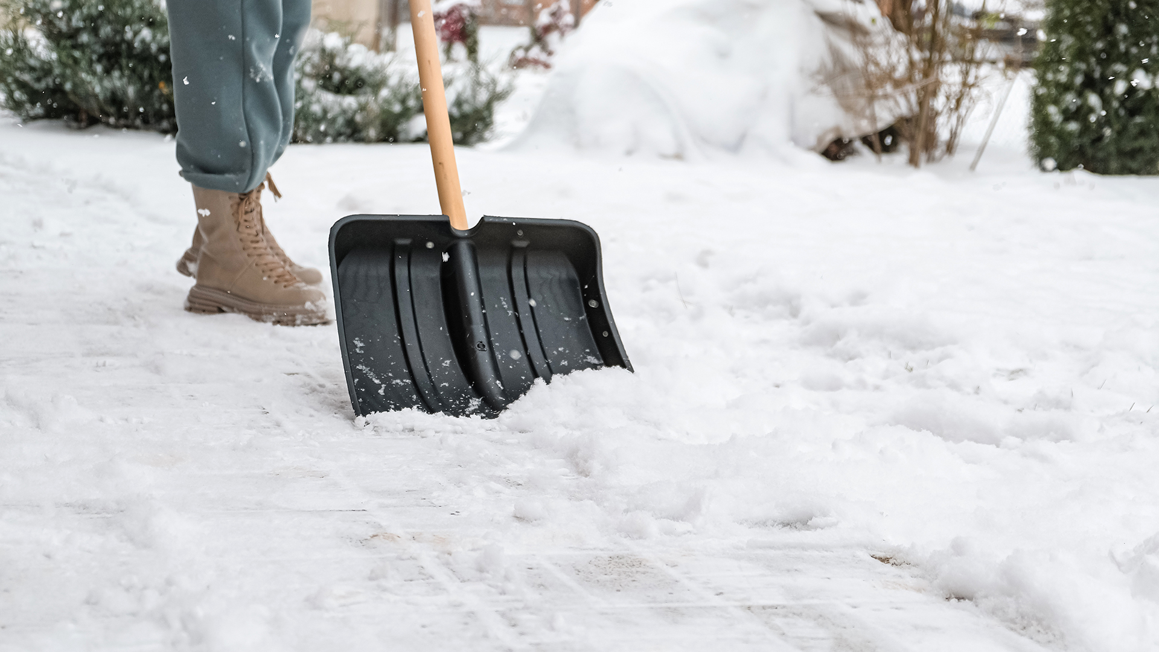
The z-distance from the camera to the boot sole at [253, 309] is 2.35 metres.
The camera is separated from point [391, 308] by 1.96 metres.
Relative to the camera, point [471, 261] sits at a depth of 2.01 metres.
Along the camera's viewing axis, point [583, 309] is 2.06 metres out.
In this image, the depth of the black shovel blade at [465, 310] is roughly 1.97 metres.
